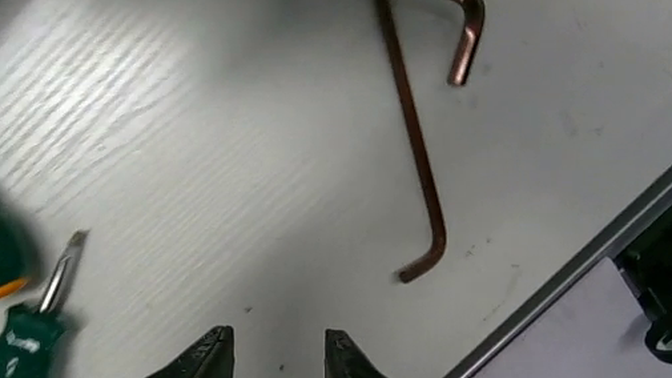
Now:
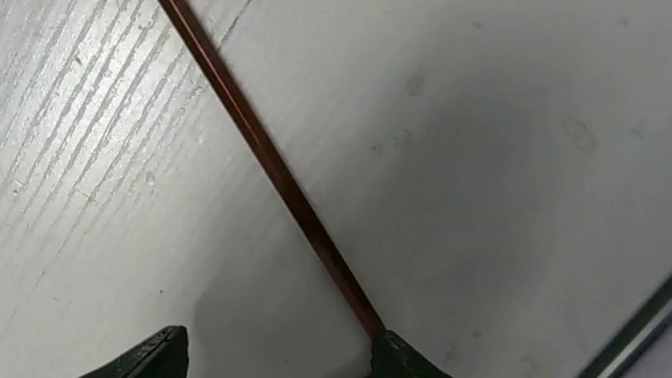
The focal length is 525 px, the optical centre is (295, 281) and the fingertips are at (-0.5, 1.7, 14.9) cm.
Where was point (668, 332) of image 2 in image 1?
[597, 266]
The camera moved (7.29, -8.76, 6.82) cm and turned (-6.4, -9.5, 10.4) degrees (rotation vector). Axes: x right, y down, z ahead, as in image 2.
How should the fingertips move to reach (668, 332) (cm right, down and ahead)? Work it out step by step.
In image 1: (597, 266)
Lens distortion: small
Without the rotation = (597, 266) rotated by (6.4, 9.5, -10.4) degrees = (718, 131)
Disparity in y = 131 - 332 = -201 px
Pixels from centre = 131 - 281 = -150 px
Depth = (focal length · move down - pixels from centre · move ahead) / disparity = (525 · (-8.76) - (-150) · 6.82) / (-201) = (-4599 - (-1023)) / (-201) = -3576 / (-201) = 17.8 cm
Right of the camera ≈ 12.8 cm
Down from the camera ≈ 1.7 cm
Offset = (right, down, depth) - fingertips = (12.8, 1.7, 17.8) - (-0.5, 1.7, 14.9) = (13.3, 0.0, 2.9) cm
Between the fingers? no
